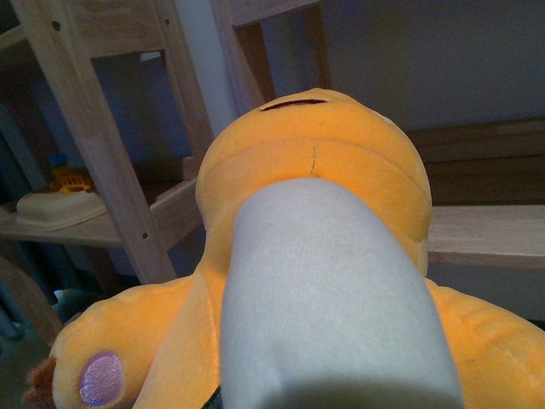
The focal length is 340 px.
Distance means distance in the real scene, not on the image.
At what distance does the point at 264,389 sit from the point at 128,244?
16.76 inches

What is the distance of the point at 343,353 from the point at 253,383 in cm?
2.3

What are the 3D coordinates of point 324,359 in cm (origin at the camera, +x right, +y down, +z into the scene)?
(1.2, 3.4, 7.7)

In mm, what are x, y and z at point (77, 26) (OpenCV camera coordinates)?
(-225, -209, 386)

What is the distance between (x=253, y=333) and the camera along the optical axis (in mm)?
89

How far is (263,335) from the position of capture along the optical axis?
8.6cm

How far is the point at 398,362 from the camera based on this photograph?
78 mm

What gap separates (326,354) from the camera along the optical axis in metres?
0.078

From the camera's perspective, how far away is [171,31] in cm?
51.9

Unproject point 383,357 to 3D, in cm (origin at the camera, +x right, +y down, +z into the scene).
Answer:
(2.6, 3.4, 7.8)

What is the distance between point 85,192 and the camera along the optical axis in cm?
62.6

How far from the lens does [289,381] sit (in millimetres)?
76

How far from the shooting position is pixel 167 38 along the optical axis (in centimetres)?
51.0

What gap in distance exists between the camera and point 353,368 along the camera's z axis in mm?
75

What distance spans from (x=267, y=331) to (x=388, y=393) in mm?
31
